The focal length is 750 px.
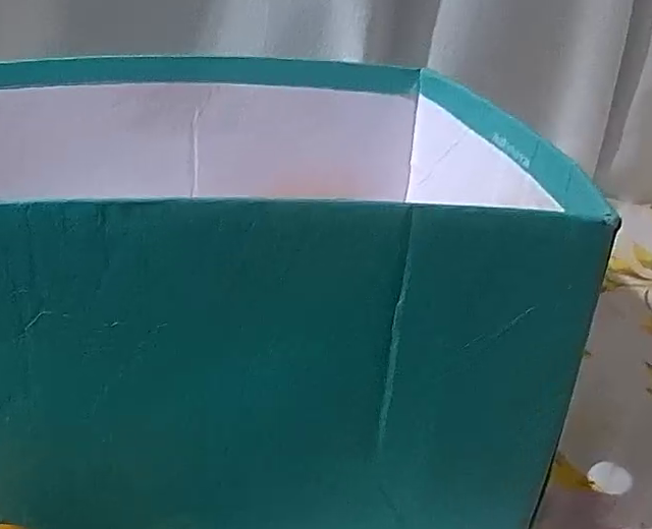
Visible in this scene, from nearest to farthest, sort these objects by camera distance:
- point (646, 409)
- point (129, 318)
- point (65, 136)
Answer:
point (129, 318) → point (646, 409) → point (65, 136)

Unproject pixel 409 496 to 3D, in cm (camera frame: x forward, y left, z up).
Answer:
(20.1, -2.4, -6.3)

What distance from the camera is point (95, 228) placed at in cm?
15.8

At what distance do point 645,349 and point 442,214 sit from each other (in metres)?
0.23

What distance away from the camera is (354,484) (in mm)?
196

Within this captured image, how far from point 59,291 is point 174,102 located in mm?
210

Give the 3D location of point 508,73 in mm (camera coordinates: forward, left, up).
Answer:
(522, -130, 139)

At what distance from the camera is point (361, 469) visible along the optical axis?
195mm

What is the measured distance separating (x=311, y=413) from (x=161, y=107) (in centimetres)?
21.7

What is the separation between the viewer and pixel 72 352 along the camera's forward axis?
0.556 feet

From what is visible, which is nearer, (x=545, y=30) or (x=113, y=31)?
(x=113, y=31)

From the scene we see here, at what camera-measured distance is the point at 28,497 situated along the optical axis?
0.19 metres

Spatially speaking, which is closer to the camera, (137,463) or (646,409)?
(137,463)

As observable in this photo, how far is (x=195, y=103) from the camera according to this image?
35.6cm

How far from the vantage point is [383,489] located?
0.20 metres

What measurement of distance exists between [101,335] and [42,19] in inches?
13.91

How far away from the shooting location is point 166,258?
0.16 metres

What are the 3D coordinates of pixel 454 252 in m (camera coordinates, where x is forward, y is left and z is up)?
(0.172, -0.029, 0.003)

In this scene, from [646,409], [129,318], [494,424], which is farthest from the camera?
[646,409]

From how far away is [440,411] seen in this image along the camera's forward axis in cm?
19.0

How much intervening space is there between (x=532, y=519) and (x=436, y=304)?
8.3 centimetres

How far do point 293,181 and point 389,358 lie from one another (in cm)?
20.6
